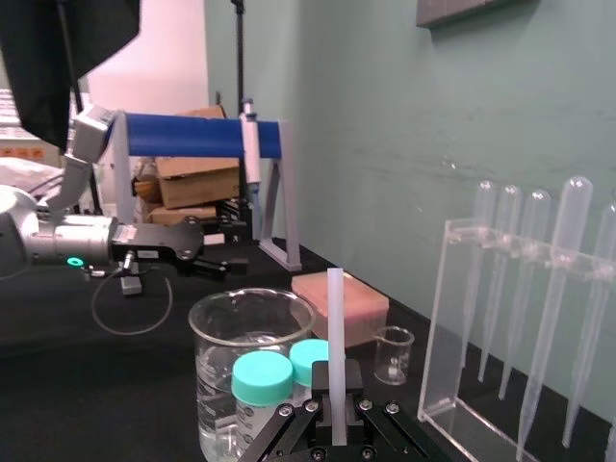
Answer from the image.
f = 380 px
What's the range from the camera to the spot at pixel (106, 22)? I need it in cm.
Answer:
109.0 cm
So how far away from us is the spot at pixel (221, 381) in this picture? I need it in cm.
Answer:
25.4 cm
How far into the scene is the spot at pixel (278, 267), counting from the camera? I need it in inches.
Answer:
28.2 in
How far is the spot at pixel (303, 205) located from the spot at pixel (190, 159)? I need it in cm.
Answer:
75.8 cm
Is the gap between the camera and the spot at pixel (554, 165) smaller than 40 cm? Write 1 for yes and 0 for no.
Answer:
0
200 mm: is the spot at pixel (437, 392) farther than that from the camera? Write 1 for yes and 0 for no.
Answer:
1
